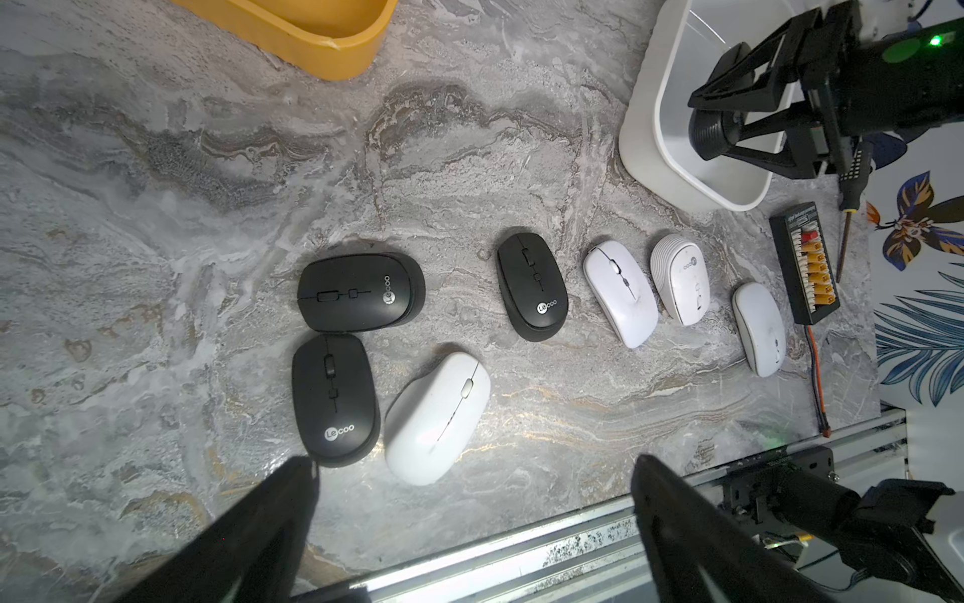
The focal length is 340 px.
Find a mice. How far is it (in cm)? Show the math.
Location: (531, 287)
Endpoints: (501, 294), (562, 278)
Span in pixels = √((562 - 501)² + (294 - 278)²) = 63 px
Physical span ≈ 5.9 cm
Depth = focal length · physical span / span in pixels = 340 · 5.9 / 63 = 31.8 cm
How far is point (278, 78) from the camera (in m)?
0.27
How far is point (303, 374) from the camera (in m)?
0.25
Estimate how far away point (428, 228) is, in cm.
30.6
